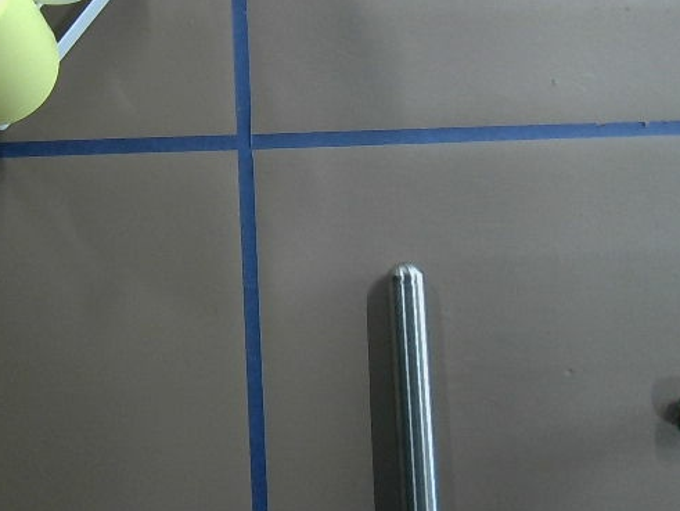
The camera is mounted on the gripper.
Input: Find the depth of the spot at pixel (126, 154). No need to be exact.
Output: 0.41 metres
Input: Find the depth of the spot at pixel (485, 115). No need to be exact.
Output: 0.43 metres
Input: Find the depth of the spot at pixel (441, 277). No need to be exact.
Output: 0.42 metres
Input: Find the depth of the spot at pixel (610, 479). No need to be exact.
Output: 0.42 metres
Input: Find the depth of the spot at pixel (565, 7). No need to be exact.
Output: 0.43 metres
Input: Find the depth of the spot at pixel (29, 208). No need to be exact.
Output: 0.40 metres
